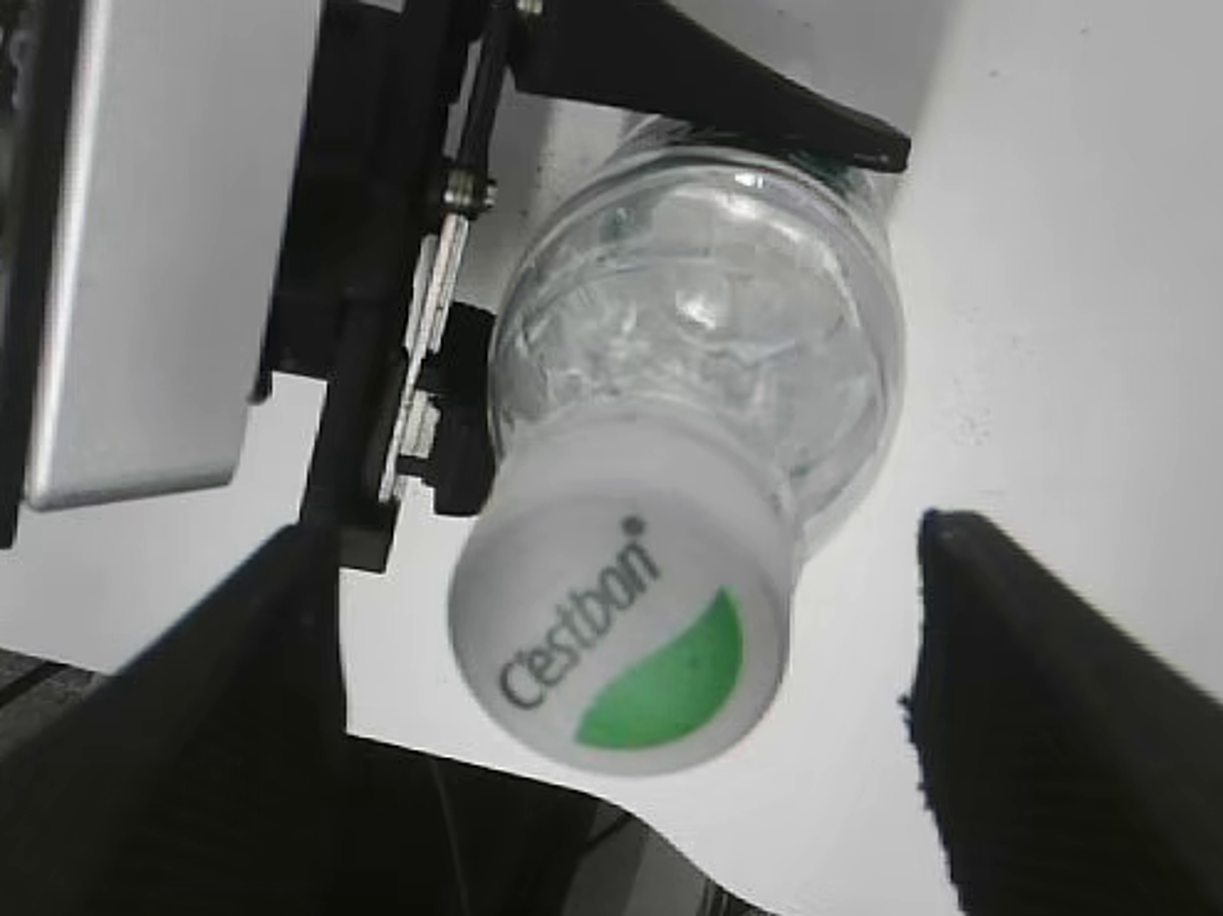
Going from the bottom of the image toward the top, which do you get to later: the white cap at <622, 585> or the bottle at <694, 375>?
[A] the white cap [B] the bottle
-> B
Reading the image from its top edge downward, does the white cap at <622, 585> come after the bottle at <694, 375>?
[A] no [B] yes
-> B
